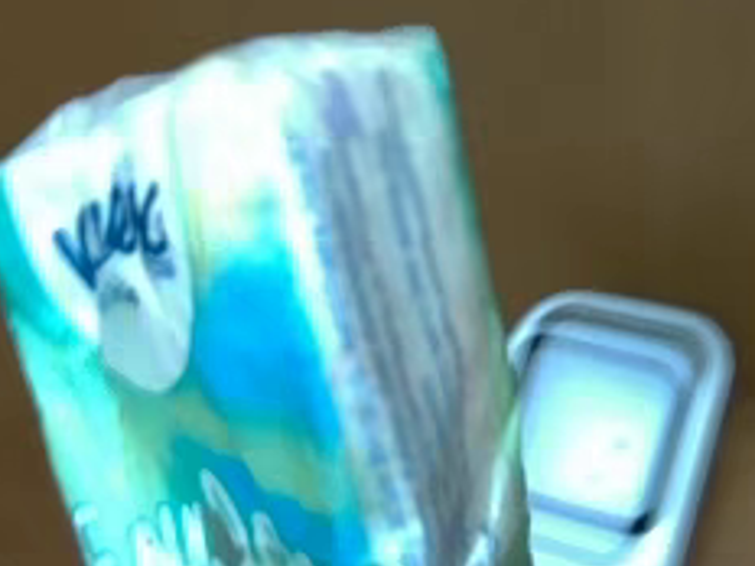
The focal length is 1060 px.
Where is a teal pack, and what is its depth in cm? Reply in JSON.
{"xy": [222, 222], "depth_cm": 7.9}
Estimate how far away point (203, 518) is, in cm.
9.3
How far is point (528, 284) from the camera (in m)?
0.51
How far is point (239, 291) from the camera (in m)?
0.08
